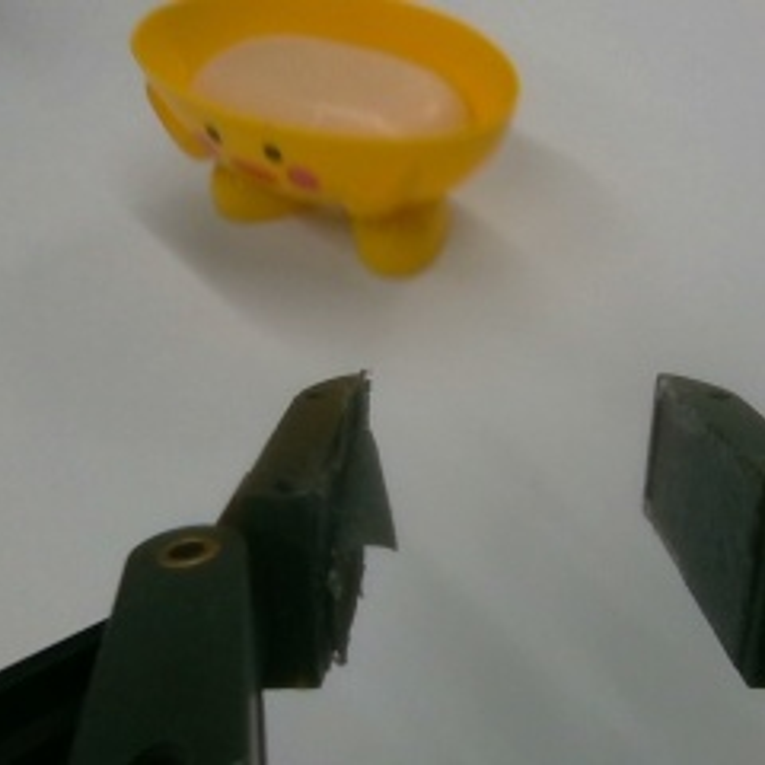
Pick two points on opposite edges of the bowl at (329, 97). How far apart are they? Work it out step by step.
Real span: about 11.8 cm
Edge pixels: (135, 41), (476, 167)
Span in the image = sqrt((476 - 135)^2 + (167 - 41)^2) = 364 px
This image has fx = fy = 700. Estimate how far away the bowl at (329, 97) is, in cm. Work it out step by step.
Depth = focal length * real span / span in the image = 700 * 11.8 / 364 = 22.7 cm
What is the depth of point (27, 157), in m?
0.271
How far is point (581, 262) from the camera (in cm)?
22.6
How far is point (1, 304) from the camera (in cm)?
22.7
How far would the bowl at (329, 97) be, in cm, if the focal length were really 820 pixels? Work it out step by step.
Depth = focal length * real span / span in the image = 820 * 11.8 / 364 = 26.6 cm
